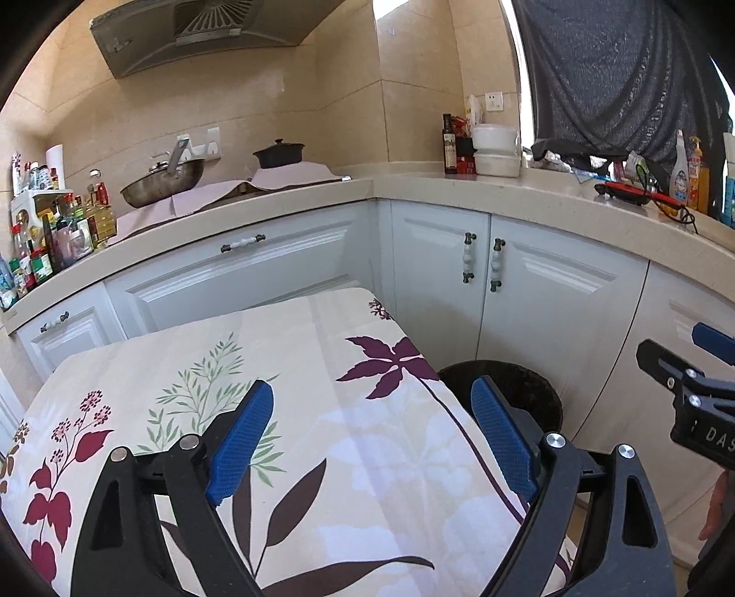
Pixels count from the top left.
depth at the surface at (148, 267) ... 522 mm.
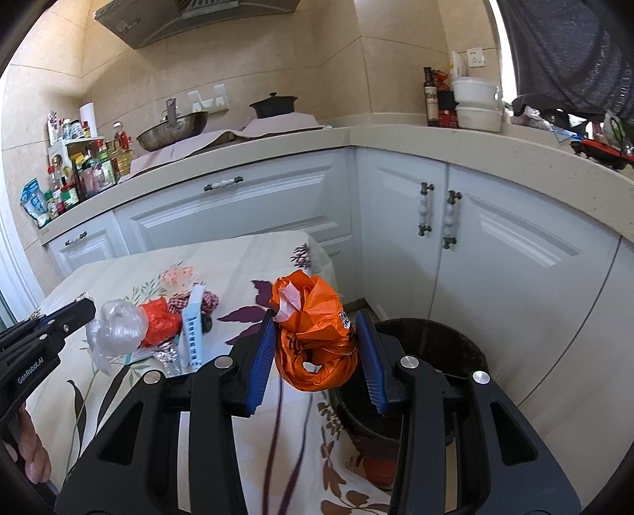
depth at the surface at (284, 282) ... 120 mm.
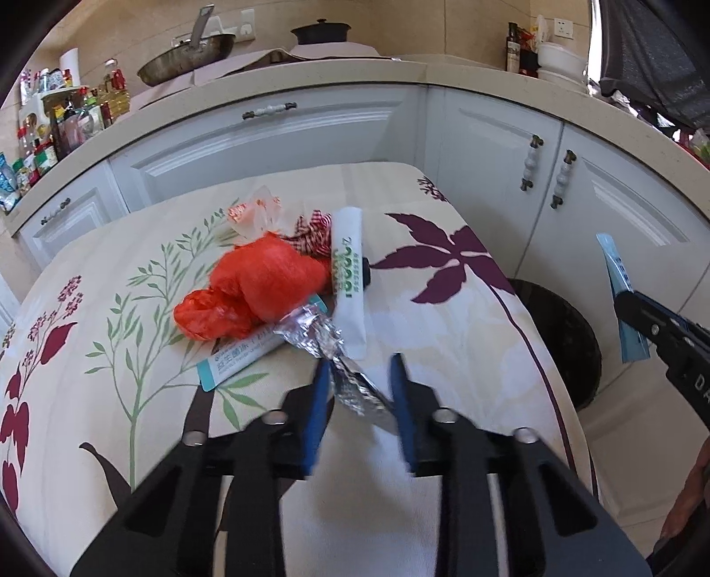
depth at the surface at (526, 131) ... 381 mm.
